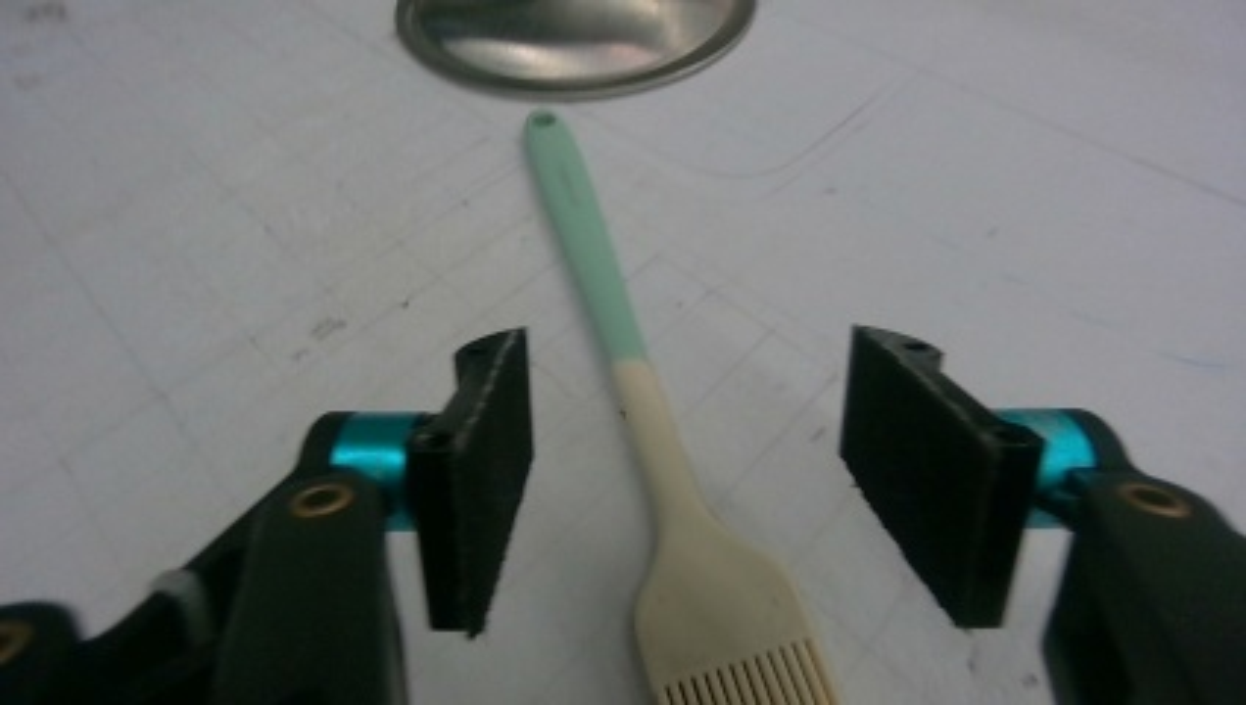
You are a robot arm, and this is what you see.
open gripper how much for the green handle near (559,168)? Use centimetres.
1.4 cm or so.
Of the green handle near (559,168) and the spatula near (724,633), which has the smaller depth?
Closer: the spatula
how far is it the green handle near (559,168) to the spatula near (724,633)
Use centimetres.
Somewhere around 14.0 cm.
